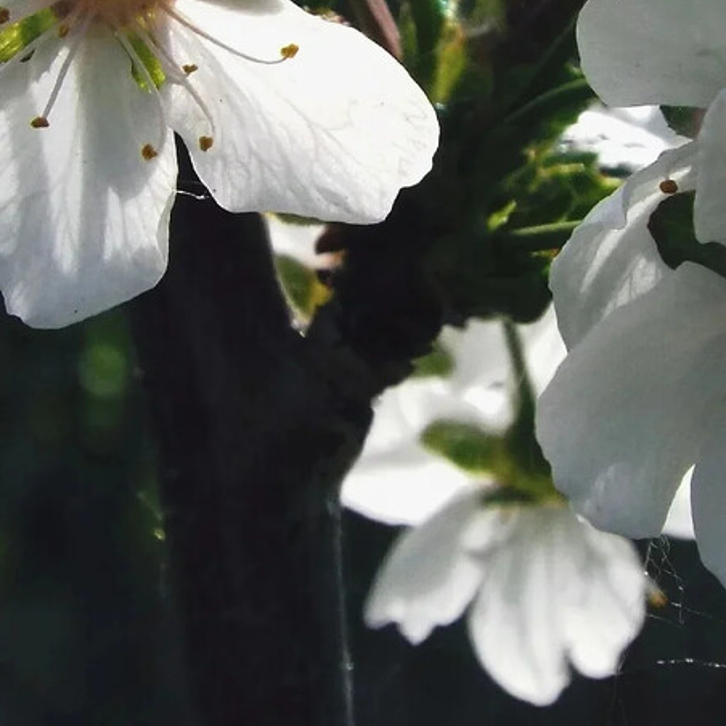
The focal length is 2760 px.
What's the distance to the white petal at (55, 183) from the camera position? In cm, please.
12.1 cm
